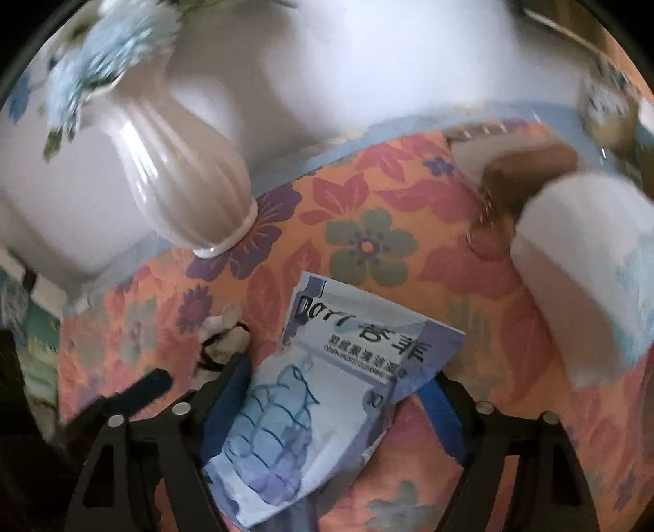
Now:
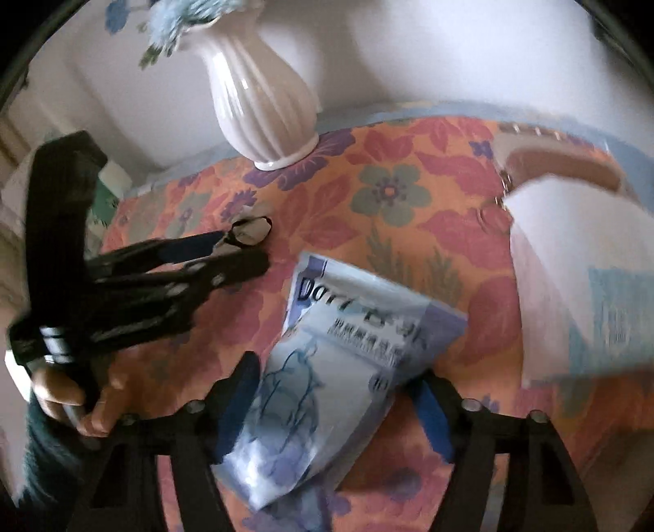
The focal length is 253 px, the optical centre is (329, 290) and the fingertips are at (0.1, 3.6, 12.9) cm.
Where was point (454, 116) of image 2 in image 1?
[394, 138]
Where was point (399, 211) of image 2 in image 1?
[389, 268]
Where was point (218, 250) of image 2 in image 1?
[196, 381]
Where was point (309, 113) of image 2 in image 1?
[242, 176]
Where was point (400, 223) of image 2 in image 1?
[396, 281]
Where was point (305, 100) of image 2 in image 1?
[235, 161]
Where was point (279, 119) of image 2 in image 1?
[210, 191]
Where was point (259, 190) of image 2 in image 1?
[212, 284]
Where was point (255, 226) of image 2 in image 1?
[232, 339]
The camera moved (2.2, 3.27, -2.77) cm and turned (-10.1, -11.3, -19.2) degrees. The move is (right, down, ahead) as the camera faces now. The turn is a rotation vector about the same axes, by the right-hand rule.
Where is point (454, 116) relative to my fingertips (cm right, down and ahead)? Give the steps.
Match in image 1: (394, 138)
Lens distortion: too large to triangulate
Depth ≈ 18.7 cm
Right of the camera ≈ 12.6 cm
Down from the camera ≈ -17.6 cm
Offset = (right, down, depth) - fingertips = (12.6, -17.6, 18.7) - (0.1, 3.6, 12.9) = (12.5, -21.2, 5.8) cm
Between the fingers? no
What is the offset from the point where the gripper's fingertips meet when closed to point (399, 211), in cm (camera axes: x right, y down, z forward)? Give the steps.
Match in image 1: (389, 268)
Lens distortion: small
Corrected for the turn = (389, 268) rotated by (10.1, 11.3, 19.2) degrees = (459, 252)
Parallax in x = 459 - 399 = 60 px
Pixels from centre = 459 - 329 = 130 px
Depth = (focal length · move right - pixels from centre · move ahead) / parallax = (253 · 2.2 - 130 · (-2.77)) / 60 = (556.6 - (-360.1)) / 60 = 916.7 / 60 = 15.3 cm
Right of the camera ≈ 4.5 cm
Down from the camera ≈ -5.0 cm
Offset = (right, down, depth) - fingertips = (4.5, -5.0, 15.3) - (0.1, 3.6, 12.9) = (4.4, -8.6, 2.4) cm
Between the fingers? no
